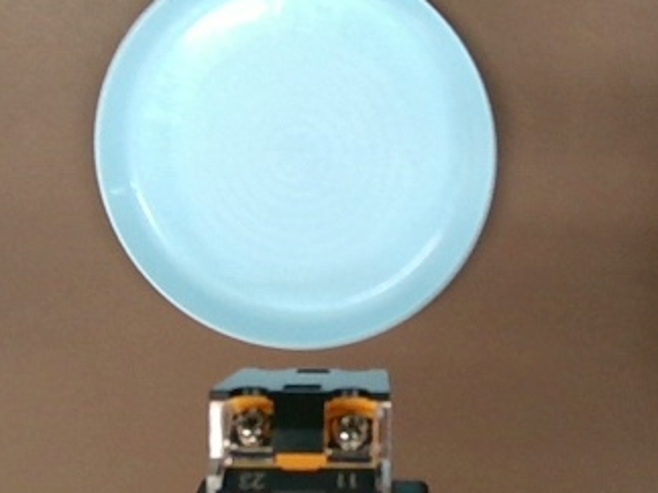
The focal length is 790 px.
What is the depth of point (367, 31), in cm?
36.1
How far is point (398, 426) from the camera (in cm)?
42.4
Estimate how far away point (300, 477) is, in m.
0.136
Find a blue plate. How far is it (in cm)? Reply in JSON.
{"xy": [298, 125], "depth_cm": 37.6}
